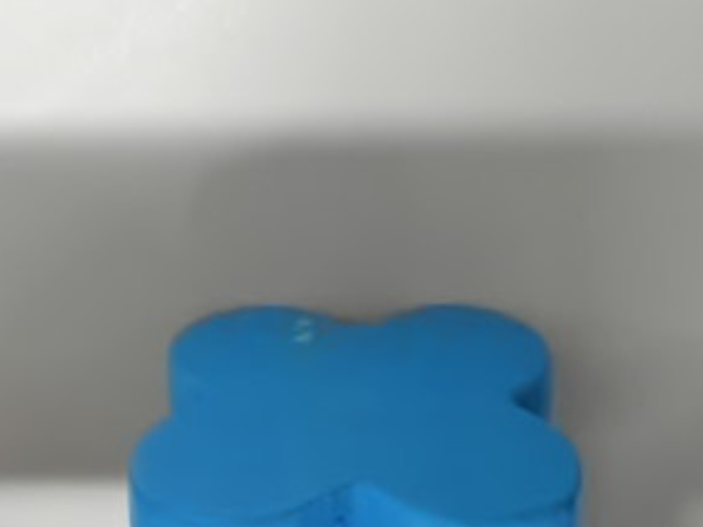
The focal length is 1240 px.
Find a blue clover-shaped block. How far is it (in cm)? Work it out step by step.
Pixel: (356, 491)
Opposite edges: (133, 493), (576, 493)
Size in pixels = 576 - 133 = 443 px
True size ≈ 3.4 cm
Depth = focal length · true size / size in pixels = 1240 · 3.4 / 443 = 9.5 cm
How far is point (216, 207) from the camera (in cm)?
12.4
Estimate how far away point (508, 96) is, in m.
0.120
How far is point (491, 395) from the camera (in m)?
0.109
